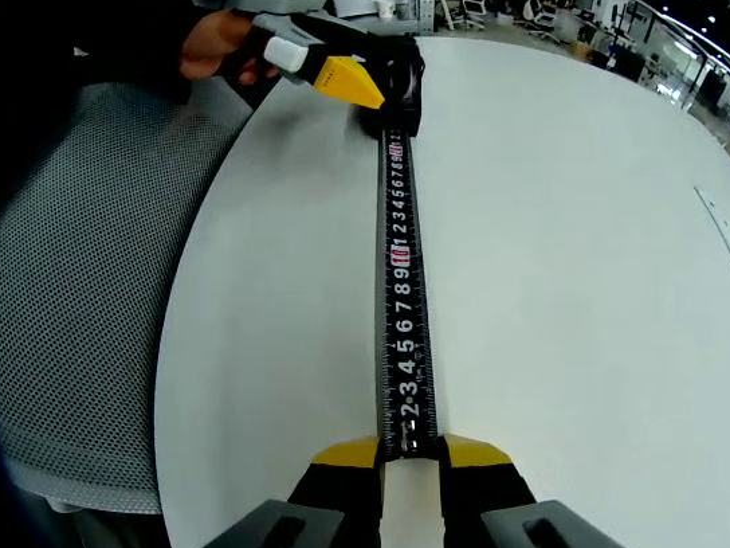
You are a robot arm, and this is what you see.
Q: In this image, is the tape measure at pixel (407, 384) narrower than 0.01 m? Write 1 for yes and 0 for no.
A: 0
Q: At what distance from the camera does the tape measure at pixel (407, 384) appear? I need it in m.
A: About 0.124 m.
